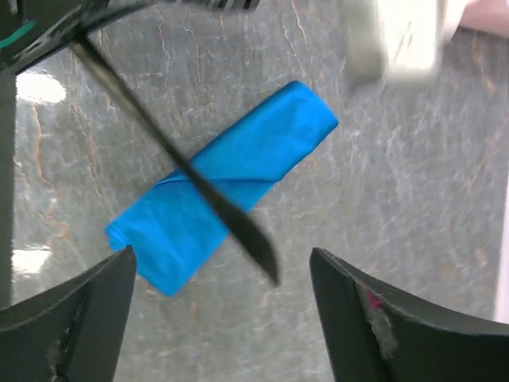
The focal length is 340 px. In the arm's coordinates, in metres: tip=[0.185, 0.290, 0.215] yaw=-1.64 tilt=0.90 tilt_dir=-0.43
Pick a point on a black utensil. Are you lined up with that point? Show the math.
Black utensil: at (211, 198)
Going straight down, the gripper lands at: (144, 228)
Offset right in the image ≈ 0.001 m
Offset up in the image ≈ 0.026 m
Image right, in the arm's axes = (cos(yaw), sin(yaw)) = (cos(-1.64), sin(-1.64)) = (-0.069, -0.998)
Image up, in the arm's axes = (-sin(yaw), cos(yaw)) = (0.998, -0.069)
Move = offset right × image right + offset up × image up = 0.001 × (-0.069, -0.998) + 0.026 × (0.998, -0.069) = (0.026, -0.003) m
Goal = tip + move = (0.185, 0.290) + (0.026, -0.003) = (0.211, 0.287) m
Distance to move = √(0.026² + (-0.003)²) = 0.026 m
Lined up (within 0.02 m)? 0.026 ≥ 0.02, so no
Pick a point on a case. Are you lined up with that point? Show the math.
Case: at (237, 180)
Going straight down, the gripper lands at: (144, 228)
Offset right in the image ≈ 0.094 m
Offset up in the image ≈ 0.045 m
Image right, in the arm's axes = (cos(yaw), sin(yaw)) = (cos(-1.64), sin(-1.64)) = (-0.069, -0.998)
Image up, in the arm's axes = (-sin(yaw), cos(yaw)) = (0.998, -0.069)
Move = offset right × image right + offset up × image up = 0.094 × (-0.069, -0.998) + 0.045 × (0.998, -0.069) = (0.038, -0.097) m
Goal = tip + move = (0.185, 0.290) + (0.038, -0.097) = (0.223, 0.193) m
Distance to move = √(0.038² + (-0.097)²) = 0.104 m
Lined up (within 0.02 m)? 0.104 ≥ 0.02, so no
